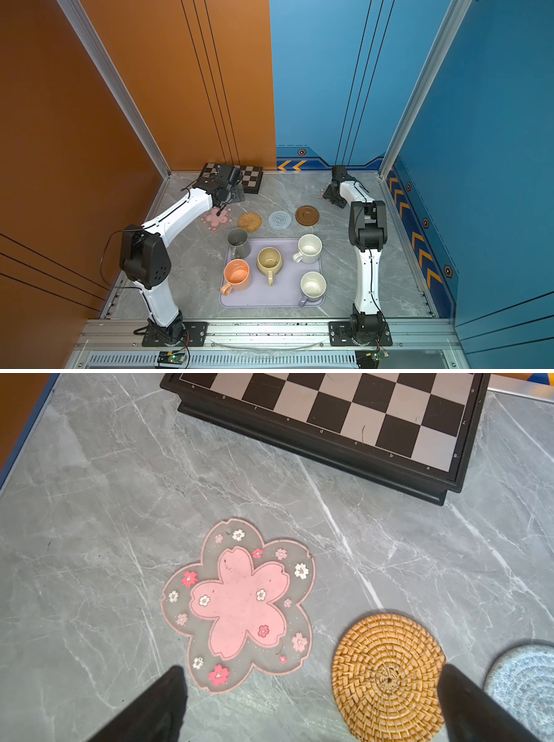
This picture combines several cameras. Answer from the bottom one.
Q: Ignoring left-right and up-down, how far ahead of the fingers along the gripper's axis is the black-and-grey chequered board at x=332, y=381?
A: 241 millimetres forward.
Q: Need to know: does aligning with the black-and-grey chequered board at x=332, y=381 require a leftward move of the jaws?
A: No
